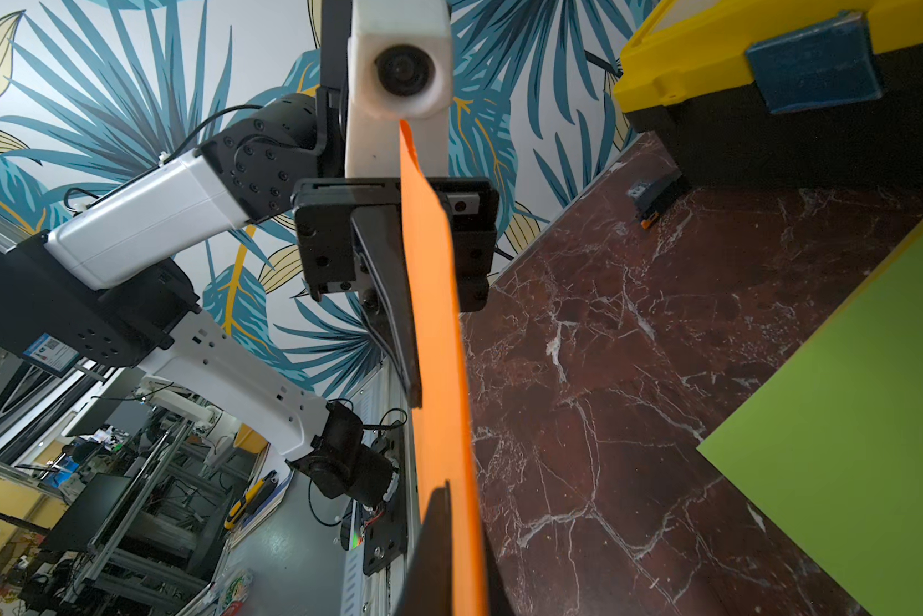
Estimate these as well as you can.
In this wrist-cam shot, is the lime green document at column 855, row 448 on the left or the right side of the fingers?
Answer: right
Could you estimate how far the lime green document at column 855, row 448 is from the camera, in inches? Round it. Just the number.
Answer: 9
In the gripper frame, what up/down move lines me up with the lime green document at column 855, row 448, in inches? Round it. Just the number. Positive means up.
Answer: -4
